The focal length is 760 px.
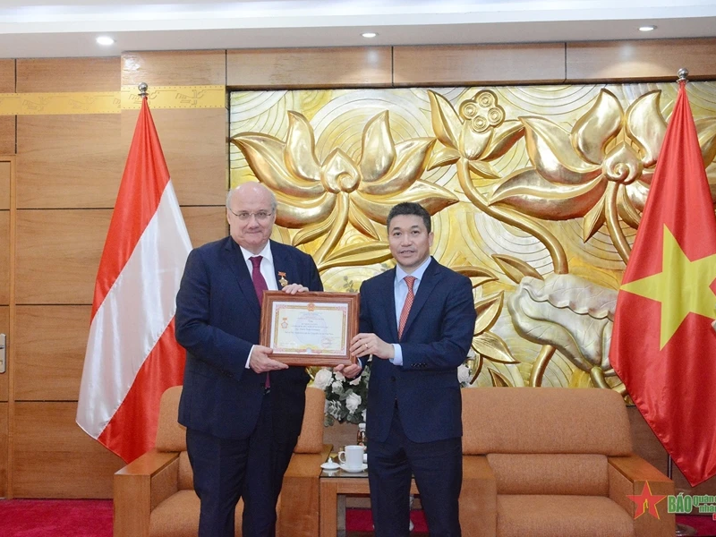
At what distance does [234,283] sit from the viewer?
2689 millimetres

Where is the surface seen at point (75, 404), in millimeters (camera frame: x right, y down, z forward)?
(-1806, 867, 4877)

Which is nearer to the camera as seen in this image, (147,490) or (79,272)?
(147,490)

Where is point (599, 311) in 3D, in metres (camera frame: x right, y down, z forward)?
(1.46, 0.26, 4.57)

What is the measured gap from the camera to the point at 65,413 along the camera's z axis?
489 centimetres

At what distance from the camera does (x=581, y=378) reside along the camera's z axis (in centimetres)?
459

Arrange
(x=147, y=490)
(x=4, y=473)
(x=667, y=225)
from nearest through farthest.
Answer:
(x=147, y=490) < (x=667, y=225) < (x=4, y=473)

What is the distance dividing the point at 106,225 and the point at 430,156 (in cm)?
212

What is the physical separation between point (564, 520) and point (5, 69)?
4380mm

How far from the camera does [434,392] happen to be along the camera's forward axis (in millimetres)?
2735

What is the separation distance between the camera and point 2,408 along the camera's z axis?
4981 millimetres

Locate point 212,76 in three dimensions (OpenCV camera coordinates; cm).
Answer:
(-91, -120, 474)

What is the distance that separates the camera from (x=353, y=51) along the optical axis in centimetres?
470

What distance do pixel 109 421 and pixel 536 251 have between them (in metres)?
2.74

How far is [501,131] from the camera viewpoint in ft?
15.3

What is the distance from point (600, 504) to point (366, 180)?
7.52 feet

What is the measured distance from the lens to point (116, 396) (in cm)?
446

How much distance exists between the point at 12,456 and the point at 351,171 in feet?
9.34

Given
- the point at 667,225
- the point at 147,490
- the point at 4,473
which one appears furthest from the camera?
the point at 4,473

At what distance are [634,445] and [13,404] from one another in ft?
12.8

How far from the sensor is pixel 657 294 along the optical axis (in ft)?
13.6

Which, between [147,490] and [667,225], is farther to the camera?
[667,225]

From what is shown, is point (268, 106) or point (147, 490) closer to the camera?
point (147, 490)
